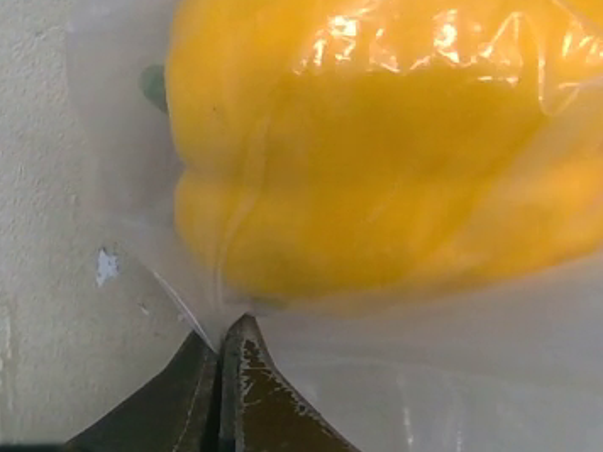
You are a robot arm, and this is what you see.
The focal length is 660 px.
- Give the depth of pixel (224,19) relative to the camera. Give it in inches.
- Close to 4.6 in.
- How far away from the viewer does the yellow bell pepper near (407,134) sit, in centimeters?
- It's about 12.4 cm away.
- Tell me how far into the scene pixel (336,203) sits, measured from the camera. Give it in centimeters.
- The depth is 12.9 cm.
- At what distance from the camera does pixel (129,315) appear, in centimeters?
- Estimated at 15.9 cm.
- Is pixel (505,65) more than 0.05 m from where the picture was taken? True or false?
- True
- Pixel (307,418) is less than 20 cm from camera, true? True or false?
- True
